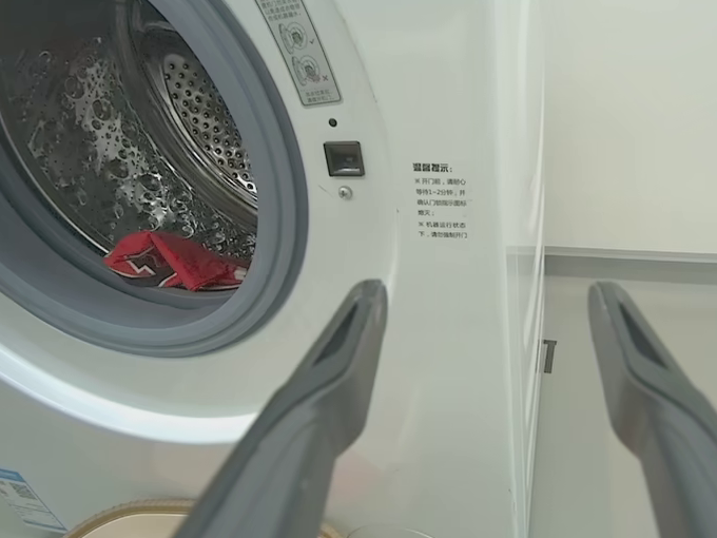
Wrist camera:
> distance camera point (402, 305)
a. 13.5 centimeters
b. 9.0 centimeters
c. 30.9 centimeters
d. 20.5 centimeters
c.
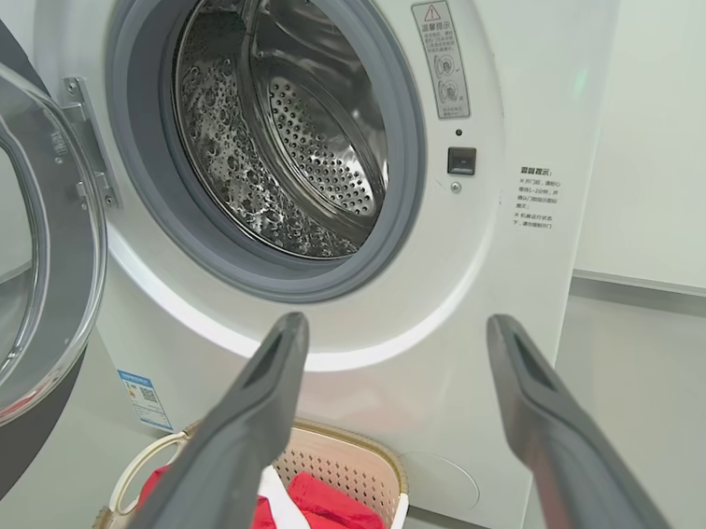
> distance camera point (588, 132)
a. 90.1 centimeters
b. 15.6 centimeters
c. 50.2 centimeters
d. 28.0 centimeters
d.
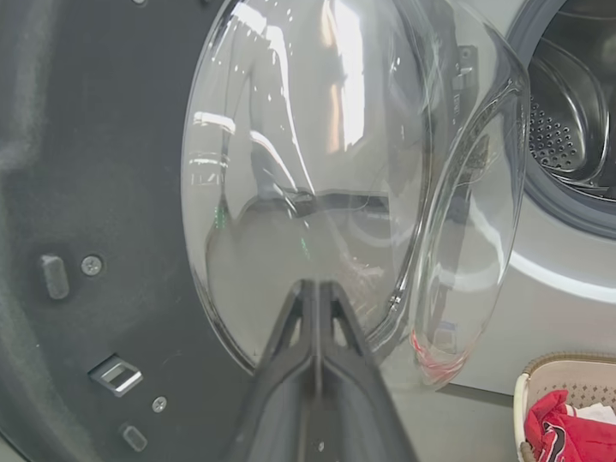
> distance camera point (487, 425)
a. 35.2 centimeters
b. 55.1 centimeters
b.
